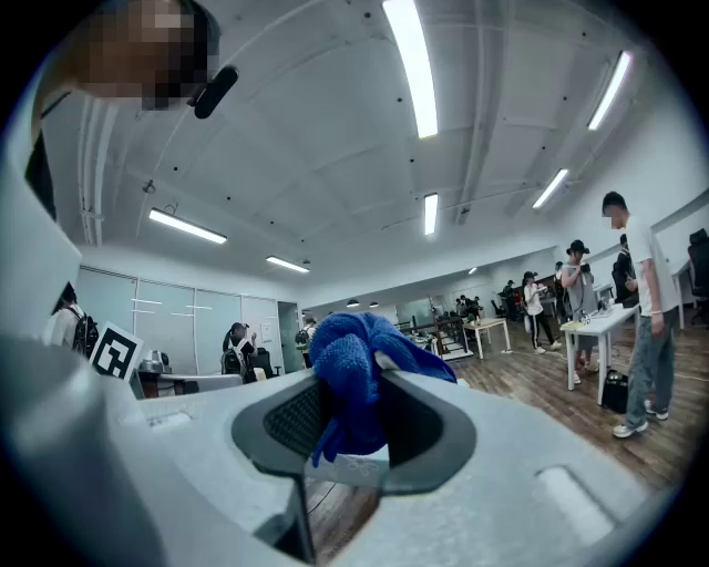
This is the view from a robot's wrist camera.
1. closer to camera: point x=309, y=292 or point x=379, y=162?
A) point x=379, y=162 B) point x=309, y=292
A
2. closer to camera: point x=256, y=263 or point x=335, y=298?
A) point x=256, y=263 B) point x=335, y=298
A
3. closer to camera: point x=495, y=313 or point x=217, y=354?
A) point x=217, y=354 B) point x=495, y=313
A
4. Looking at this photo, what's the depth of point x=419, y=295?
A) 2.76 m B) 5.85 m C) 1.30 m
B
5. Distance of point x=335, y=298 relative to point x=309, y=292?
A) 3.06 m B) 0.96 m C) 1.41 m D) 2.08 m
B
